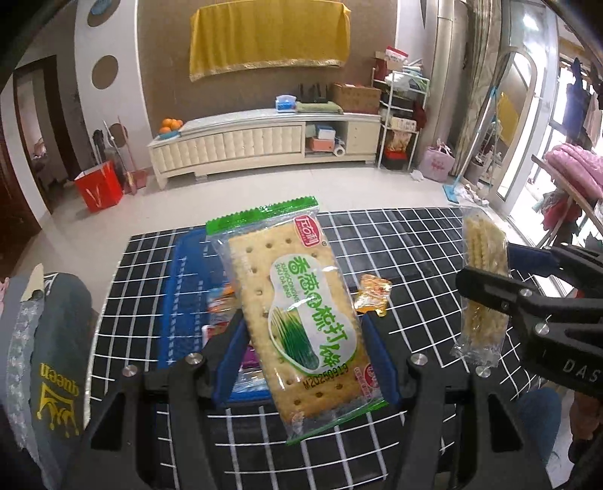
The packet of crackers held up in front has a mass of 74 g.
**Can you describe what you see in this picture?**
A packet of crackers is held up between black gripper arms over a black table with a white grid, with a blue basket on the table and a living room with a long white cabinet behind.

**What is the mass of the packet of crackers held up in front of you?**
74 g

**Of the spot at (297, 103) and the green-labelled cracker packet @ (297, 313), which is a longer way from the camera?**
spot at (297, 103)

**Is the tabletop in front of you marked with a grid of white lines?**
Yes, it is

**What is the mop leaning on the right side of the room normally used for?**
Cleaning floors

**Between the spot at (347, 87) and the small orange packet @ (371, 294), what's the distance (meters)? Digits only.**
1.45

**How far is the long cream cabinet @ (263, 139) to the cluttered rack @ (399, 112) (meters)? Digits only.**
0.95

